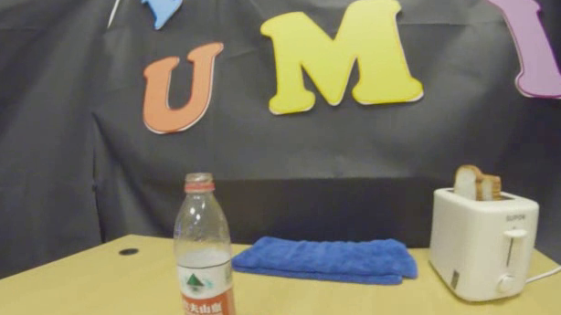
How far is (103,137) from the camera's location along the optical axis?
0.971m

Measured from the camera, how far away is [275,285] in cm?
47.2

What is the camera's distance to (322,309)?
367 mm

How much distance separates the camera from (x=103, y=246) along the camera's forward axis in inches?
29.45

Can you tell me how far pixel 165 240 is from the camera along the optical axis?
0.802 metres

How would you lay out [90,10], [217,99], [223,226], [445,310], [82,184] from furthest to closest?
[90,10] > [82,184] > [217,99] > [445,310] > [223,226]

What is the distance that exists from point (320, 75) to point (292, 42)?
0.453 ft

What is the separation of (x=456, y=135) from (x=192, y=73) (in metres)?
0.761

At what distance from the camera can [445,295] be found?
362mm

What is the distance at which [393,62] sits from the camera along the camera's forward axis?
1.983 ft

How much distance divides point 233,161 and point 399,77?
18.92 inches

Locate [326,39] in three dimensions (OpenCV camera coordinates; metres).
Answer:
(0.118, -0.343, 0.681)

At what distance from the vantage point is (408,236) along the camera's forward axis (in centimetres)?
59.3

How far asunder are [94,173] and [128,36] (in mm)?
669

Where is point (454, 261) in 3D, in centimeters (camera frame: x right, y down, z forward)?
(28.3, 17.5, 37.8)

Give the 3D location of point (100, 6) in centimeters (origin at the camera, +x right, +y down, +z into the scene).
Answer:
(-82.4, -87.7, 103.0)

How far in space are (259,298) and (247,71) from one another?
64.4 cm

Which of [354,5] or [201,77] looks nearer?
[354,5]

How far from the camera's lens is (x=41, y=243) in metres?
0.714

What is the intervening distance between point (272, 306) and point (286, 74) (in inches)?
23.77

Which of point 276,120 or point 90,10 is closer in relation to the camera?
point 276,120

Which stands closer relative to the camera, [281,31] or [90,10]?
[281,31]

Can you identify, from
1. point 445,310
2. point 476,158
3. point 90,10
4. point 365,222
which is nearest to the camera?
point 445,310
